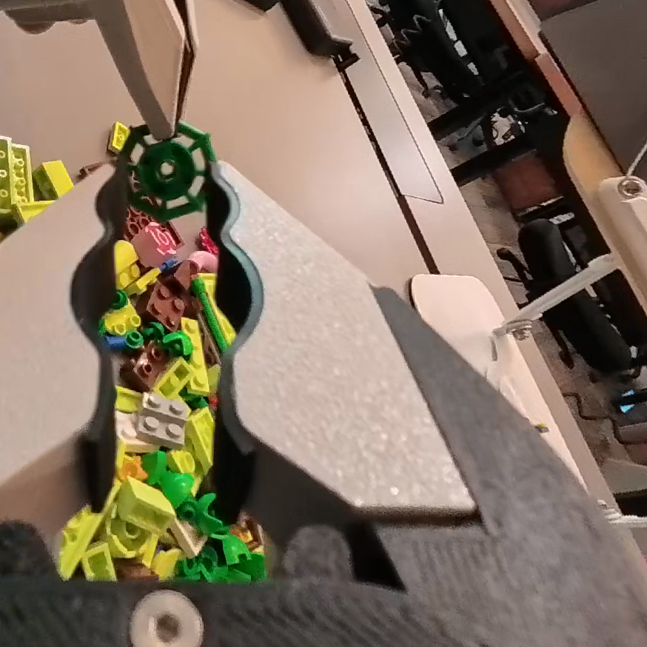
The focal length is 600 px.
Prompt: Depth estimate for the wheel seen at (165, 169), please. Report lengths in cm. Return JSON.
Response: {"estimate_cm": 15.4}

Prompt: How far would I have to move to get from the point at (621, 212) to the wheel seen at (165, 169) in a straight line in cm? Return JSON.
Response: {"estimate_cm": 29.9}

Prompt: Do you think the point at (396, 430) or the point at (78, 146) is closer to the camera? Return JSON.
Response: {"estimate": "point at (396, 430)"}

Prompt: Which is closest to the camera between the point at (335, 76) and the point at (123, 312)? Return JSON.
Response: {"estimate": "point at (123, 312)"}

Prompt: does the point at (621, 212) exceed 70 centimeters in distance from the camera
Return JSON.
Response: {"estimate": false}

Prompt: Quick one: depth of the point at (580, 246) in cm? Return JSON.
Response: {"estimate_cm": 250.3}

Prompt: Let me know the depth of the point at (267, 160). Report lengths in cm. Return JSON.
Response: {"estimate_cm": 35.4}

Prompt: Between the point at (396, 430) and the point at (267, 160), what's the distance in cm? Return JSON.
Response: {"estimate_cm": 30.0}

